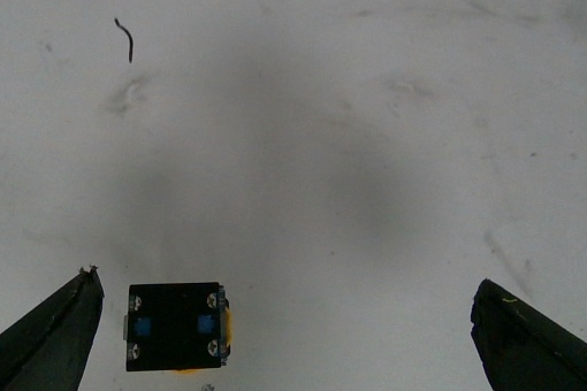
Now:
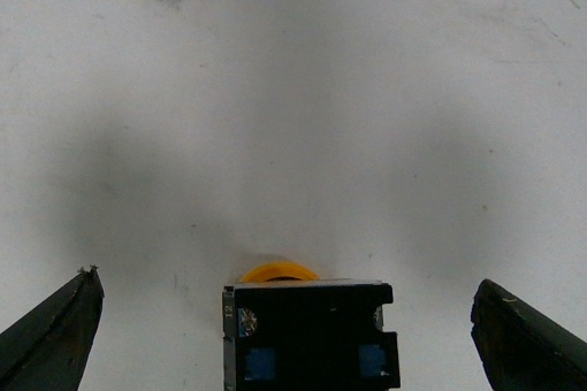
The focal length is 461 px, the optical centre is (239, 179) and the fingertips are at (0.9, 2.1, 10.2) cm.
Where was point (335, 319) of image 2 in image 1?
[185, 301]
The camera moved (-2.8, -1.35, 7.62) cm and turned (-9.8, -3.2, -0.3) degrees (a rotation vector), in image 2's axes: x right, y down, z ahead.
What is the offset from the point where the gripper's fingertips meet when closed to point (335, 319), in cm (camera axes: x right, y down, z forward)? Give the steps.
In image 1: (185, 301)
Lens distortion: small
Without the rotation = (185, 301) rotated by (9.8, 3.2, 0.3) degrees = (212, 219)
Parallax in x = 212 − 335 = -123 px
Pixels from centre = 212 − 239 = -27 px
Depth = (focal length × move right − pixels from centre × move ahead) ÷ parallax = (461 × (-2.8) − (-27) × 7.62) ÷ (-123) = (-1290.8 − (-205.74)) ÷ (-123) = -1085.06 ÷ (-123) = 8.8 cm
Right of the camera = (x − centre x) × depth ÷ focal length = (335 − 239) × 8.8 ÷ 461 = 1.8 cm
Down from the camera = (y − centre y) × depth ÷ focal length = (319 − 179) × 8.8 ÷ 461 = 2.7 cm
From the fingertips = (right, down, depth) − fingertips = (1.8, 2.7, 8.8) − (0.9, 2.1, 10.2) = (0.9, 0.6, -1.4) cm
Between the fingers? yes
